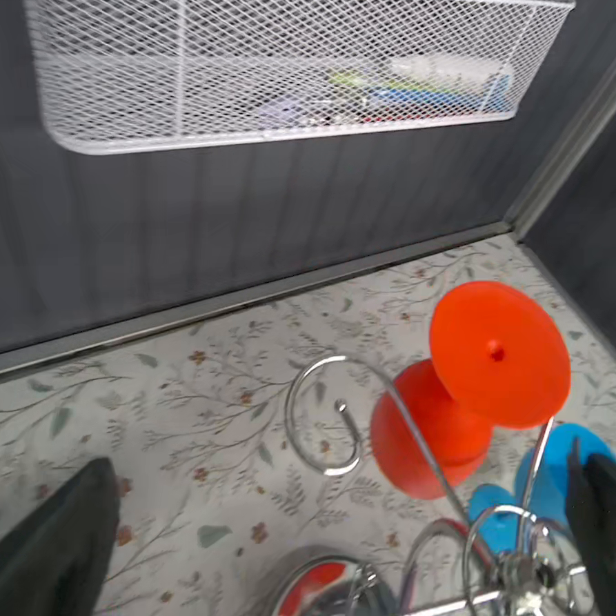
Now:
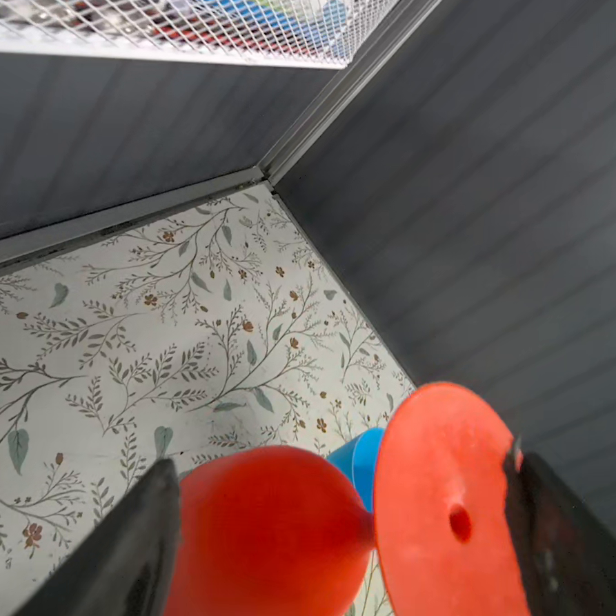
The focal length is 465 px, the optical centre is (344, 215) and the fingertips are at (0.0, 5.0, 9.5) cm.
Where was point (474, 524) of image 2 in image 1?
[507, 355]
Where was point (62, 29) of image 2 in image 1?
[317, 125]
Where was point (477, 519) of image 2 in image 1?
[505, 359]
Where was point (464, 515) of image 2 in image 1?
[501, 352]
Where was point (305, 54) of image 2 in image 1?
[465, 114]
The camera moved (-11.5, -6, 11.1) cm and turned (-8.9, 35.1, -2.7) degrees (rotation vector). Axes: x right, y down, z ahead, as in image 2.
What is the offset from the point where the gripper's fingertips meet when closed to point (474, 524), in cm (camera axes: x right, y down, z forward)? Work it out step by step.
In image 1: (507, 355)
Lens distortion: small
Corrected for the turn = (507, 355) rotated by (8.9, -35.1, 2.7) degrees = (207, 276)
Shift in x = 207 − 474 = -267 px
Pixels from centre = 207 − 344 = -137 px
Depth = (focal length × move right − pixels from centre × move ahead) ÷ shift = (465 × (-11.5) − (-137) × 11.1) ÷ (-267) = (-5347.5 − (-1520.7)) ÷ (-267) = -3826.8 ÷ (-267) = 14.3 cm
Right of the camera ≈ 4.0 cm
Down from the camera ≈ 8.9 cm
Offset = (right, down, depth) − fingertips = (4.0, 8.9, 14.3) − (0.0, 5.0, 9.5) = (4.0, 3.9, 4.8) cm
Between the fingers? no
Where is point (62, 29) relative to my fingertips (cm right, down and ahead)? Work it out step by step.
In image 1: (317, 125)
Lens distortion: small
Corrected for the turn = (317, 125) rotated by (8.9, -35.1, 2.7) degrees = (-28, -3)
Shift in x = -28 − 62 = -90 px
Pixels from centre = -28 − 344 = -372 px
Depth = (focal length × move right − pixels from centre × move ahead) ÷ shift = (465 × (-11.5) − (-372) × 11.1) ÷ (-90) = (-5347.5 − (-4129.2)) ÷ (-90) = -1218.3 ÷ (-90) = 13.5 cm
Right of the camera ≈ -8.2 cm
Down from the camera ≈ -5.1 cm
Offset = (right, down, depth) − fingertips = (-8.2, -5.1, 13.5) − (0.0, 5.0, 9.5) = (-8.2, -10.1, 4.0) cm
Between the fingers? no
